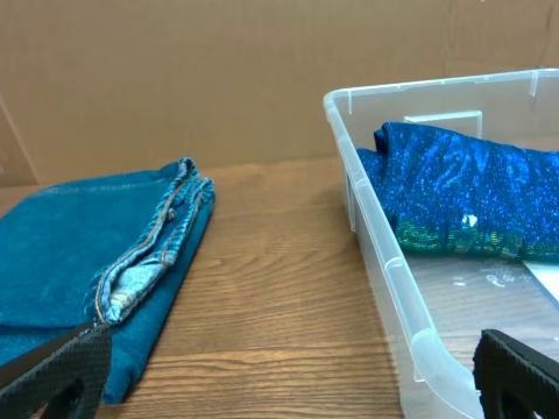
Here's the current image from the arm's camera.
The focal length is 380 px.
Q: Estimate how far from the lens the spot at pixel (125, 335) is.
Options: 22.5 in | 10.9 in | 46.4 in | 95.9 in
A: 10.9 in
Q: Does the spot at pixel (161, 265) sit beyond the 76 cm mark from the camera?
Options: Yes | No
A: No
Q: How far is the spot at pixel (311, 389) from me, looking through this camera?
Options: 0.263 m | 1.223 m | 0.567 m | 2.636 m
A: 0.263 m
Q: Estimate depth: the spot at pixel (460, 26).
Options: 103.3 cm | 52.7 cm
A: 52.7 cm
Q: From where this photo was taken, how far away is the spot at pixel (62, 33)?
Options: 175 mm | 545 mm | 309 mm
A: 545 mm
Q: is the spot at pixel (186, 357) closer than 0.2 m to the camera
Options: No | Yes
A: No
